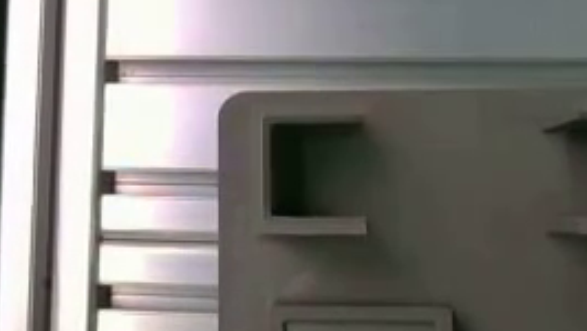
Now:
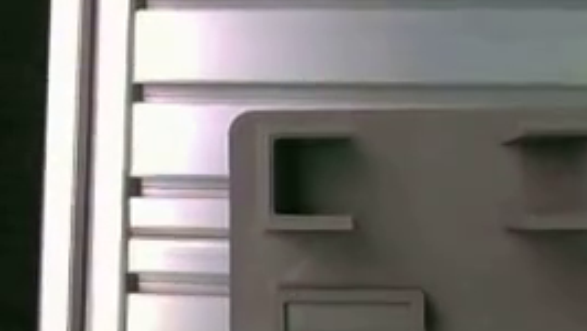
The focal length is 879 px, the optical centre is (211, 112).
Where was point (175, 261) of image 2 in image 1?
[154, 271]
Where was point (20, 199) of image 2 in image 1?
hidden
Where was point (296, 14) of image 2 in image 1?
out of view
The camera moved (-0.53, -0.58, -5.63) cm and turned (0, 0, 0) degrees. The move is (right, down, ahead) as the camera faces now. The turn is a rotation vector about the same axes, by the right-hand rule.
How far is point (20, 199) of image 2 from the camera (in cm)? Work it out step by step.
Same point in image 1: hidden, so can't triangulate
Depth: about 130.2 cm
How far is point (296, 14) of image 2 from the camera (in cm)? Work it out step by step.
Same point in image 1: out of view, so can't triangulate
Depth: about 36.0 cm
